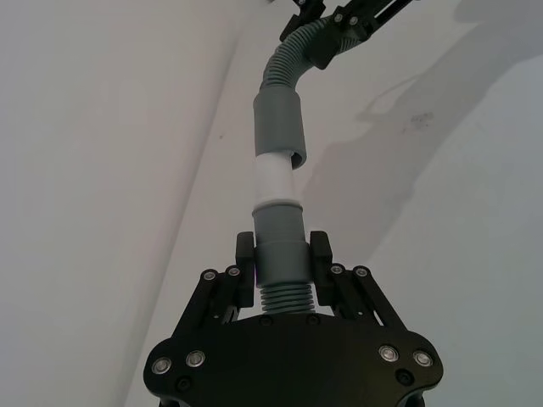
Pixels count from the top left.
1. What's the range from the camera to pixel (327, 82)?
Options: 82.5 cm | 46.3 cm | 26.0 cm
46.3 cm
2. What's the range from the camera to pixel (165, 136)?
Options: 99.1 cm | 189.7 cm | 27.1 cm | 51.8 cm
51.8 cm
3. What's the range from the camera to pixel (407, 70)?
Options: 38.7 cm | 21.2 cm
38.7 cm
